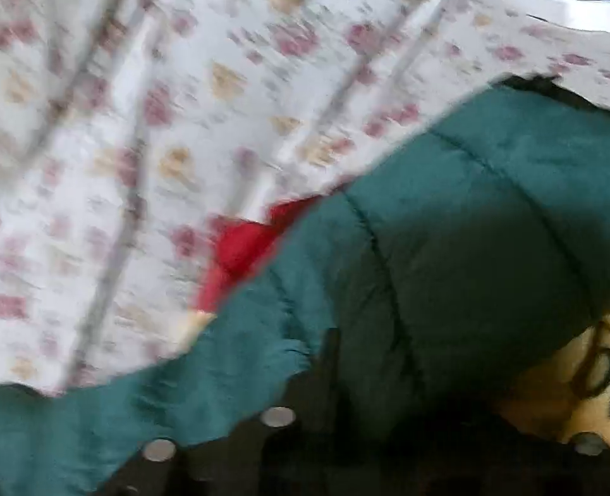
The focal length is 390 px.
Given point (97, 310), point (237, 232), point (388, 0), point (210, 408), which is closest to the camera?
point (210, 408)

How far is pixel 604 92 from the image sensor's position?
0.174m

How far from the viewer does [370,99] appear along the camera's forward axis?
0.895 feet

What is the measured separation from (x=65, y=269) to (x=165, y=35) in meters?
0.189

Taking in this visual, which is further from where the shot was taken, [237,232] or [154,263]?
[154,263]

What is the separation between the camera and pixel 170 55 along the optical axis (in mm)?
251

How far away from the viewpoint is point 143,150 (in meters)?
0.253

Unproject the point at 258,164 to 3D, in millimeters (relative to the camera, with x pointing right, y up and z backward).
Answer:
(-35, 59, -277)

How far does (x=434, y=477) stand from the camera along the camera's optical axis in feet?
0.210

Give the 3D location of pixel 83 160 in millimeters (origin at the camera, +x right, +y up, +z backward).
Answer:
(-177, 66, -267)

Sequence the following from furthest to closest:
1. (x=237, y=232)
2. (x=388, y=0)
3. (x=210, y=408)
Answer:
1. (x=388, y=0)
2. (x=237, y=232)
3. (x=210, y=408)

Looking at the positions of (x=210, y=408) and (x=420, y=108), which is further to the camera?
(x=420, y=108)

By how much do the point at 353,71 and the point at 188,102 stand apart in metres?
0.131

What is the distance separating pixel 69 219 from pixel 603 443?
326mm

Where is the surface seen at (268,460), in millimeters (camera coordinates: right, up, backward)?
(-9, -43, -72)

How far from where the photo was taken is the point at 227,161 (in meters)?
0.268

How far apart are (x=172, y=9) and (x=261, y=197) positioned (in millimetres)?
166

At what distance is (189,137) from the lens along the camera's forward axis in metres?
0.258

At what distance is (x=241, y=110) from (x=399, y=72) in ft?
0.414

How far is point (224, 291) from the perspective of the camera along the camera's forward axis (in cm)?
22.7

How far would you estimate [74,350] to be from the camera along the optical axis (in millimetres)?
259

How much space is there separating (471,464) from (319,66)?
0.283m
